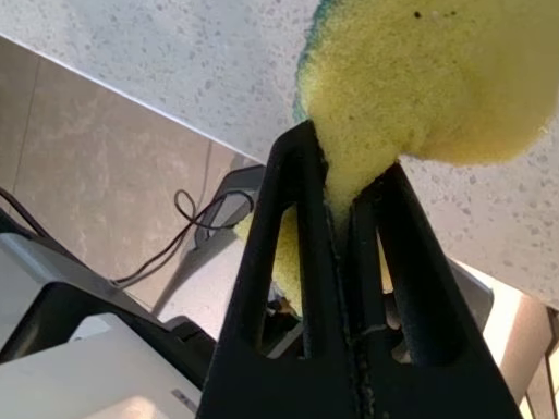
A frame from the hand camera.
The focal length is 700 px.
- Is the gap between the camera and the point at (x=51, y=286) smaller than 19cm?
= no
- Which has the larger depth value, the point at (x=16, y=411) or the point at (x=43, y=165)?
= point at (x=43, y=165)
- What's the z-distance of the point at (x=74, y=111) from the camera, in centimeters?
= 154.8
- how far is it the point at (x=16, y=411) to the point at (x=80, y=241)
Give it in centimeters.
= 133.3
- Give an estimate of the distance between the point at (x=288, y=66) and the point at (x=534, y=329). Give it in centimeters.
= 73.9
